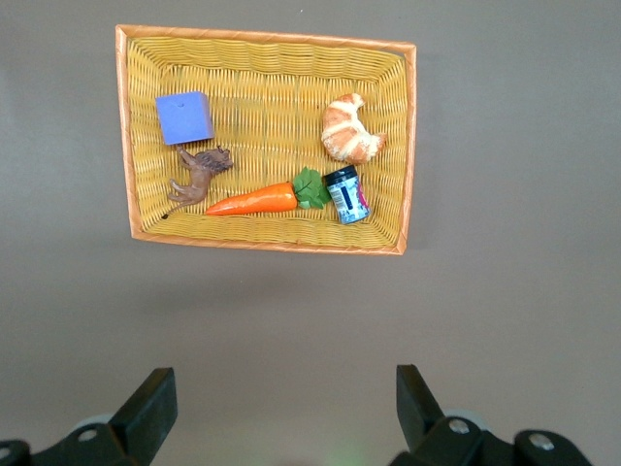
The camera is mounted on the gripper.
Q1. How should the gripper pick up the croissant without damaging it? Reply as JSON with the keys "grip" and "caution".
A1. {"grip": "close gently across the thick middle", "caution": "avoid squeezing hard, in case it is soft or crumbly"}

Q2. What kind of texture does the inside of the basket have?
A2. Woven, ribbed wicker

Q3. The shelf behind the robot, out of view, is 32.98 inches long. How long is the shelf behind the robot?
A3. 32.98 inches

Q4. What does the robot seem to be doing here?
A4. It seems to be getting ready to pick items from, or place them into, a basket.

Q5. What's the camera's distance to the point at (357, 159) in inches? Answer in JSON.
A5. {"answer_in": 21.3}

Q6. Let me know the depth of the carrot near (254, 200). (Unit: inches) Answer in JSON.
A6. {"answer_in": 22.0}

